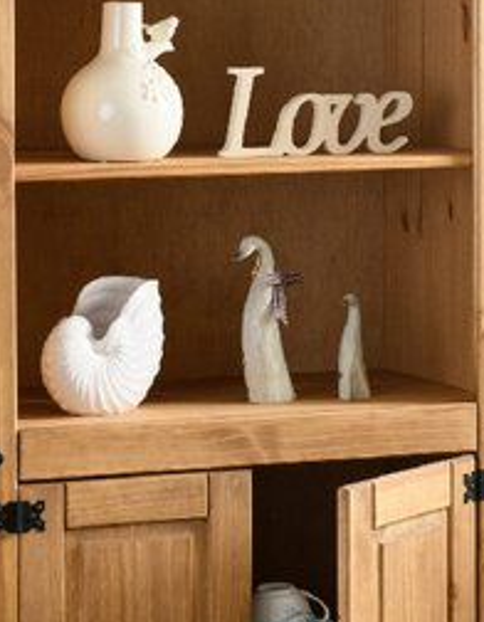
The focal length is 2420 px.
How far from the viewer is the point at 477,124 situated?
3.11m

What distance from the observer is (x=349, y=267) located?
3.47 metres

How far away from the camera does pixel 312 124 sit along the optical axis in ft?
10.8

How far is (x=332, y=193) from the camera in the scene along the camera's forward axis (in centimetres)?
346

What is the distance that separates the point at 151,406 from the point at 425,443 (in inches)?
14.2

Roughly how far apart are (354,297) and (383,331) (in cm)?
25

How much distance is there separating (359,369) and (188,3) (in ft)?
1.89

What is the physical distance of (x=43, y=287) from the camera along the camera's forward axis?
3342 millimetres

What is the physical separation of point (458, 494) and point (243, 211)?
562mm

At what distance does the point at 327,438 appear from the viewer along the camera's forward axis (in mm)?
3107

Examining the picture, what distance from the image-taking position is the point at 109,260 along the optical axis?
3.38 m

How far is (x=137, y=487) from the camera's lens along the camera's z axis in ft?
9.90

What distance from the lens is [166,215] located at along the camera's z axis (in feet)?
11.1

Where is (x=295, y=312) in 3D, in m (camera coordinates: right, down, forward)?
(0.08, 0.00, 3.46)

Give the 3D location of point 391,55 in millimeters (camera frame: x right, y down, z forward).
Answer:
(211, -362, 3414)

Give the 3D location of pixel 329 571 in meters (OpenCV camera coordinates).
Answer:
(0.13, 0.37, 3.46)

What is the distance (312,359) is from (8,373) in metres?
0.64

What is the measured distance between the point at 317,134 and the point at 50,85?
15.3 inches
